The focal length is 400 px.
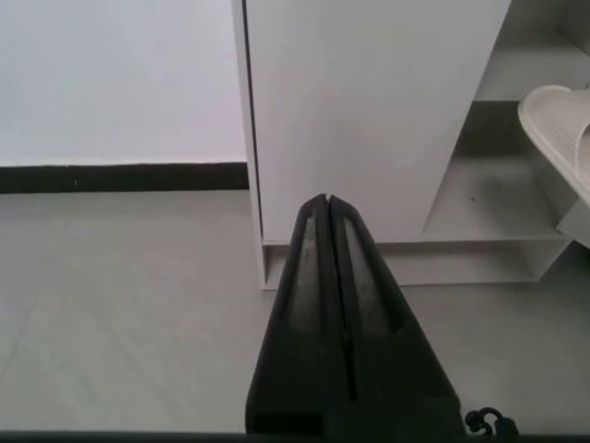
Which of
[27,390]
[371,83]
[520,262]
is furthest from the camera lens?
[520,262]

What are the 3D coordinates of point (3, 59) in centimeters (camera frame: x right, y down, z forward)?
(-40.8, -22.6, 55.6)

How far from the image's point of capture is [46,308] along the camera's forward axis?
595 mm

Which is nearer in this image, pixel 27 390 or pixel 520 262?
pixel 27 390

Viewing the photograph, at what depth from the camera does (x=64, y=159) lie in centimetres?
67.2

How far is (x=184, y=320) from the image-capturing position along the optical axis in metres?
0.590

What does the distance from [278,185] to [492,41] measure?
0.801 feet

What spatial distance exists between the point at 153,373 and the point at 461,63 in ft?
1.712

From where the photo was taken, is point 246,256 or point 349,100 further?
point 246,256

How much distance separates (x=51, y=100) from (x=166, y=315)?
36.7cm

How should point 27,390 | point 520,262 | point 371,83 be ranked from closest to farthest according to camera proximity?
point 371,83, point 27,390, point 520,262

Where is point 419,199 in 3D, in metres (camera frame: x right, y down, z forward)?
(0.150, -0.026, 0.482)

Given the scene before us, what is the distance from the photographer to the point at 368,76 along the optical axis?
35.9cm

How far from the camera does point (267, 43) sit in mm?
332

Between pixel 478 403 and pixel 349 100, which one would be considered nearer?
pixel 349 100

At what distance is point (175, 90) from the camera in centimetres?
59.8

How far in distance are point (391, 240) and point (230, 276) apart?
259 mm

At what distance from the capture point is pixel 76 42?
545mm

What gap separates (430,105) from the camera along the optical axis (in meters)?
0.383

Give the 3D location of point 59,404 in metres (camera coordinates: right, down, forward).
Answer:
(-0.308, 0.239, 0.514)

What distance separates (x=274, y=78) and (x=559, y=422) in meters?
0.571

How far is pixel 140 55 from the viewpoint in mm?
561

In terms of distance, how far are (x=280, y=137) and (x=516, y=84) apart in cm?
28.0
